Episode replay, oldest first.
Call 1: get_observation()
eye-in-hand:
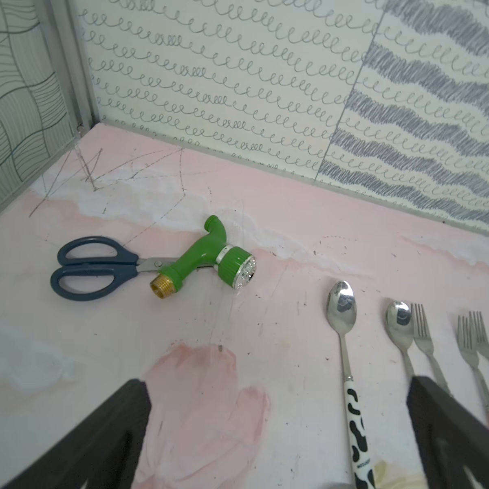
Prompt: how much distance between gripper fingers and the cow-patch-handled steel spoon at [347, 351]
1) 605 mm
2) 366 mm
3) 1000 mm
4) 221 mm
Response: 4) 221 mm

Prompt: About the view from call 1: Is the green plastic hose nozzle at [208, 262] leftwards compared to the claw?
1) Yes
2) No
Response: 1) Yes

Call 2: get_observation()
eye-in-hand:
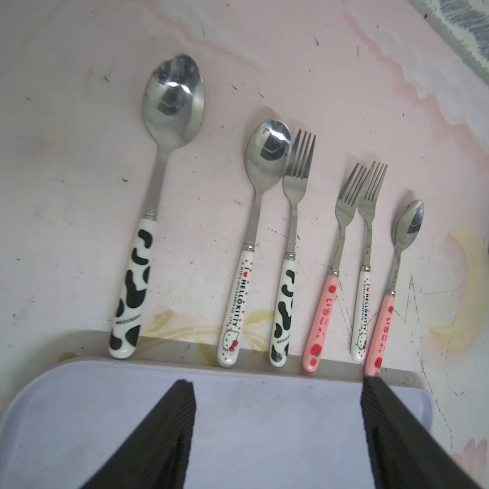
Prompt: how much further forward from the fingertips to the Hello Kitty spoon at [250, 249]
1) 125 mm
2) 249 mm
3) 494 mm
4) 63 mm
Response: 1) 125 mm

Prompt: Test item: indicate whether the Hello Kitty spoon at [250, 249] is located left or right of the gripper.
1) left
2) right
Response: 1) left

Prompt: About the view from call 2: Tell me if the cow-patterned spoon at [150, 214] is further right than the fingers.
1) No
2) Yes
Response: 1) No

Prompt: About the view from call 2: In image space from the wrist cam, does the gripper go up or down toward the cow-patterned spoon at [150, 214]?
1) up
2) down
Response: 1) up

